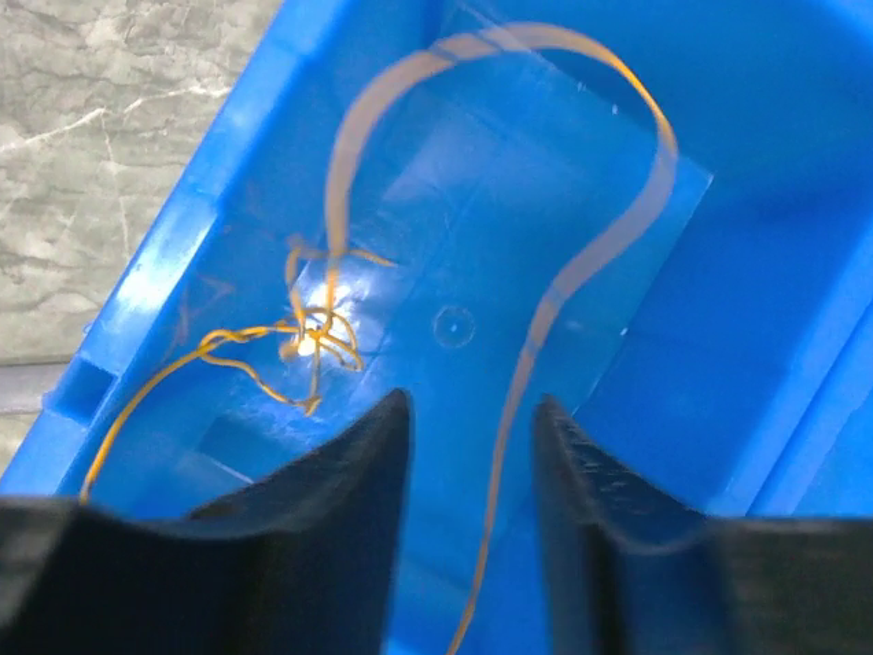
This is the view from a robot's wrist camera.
Please report the distance between the fingertips and the blue bin @ (824, 99). In centimeters, please.
=> 13.1
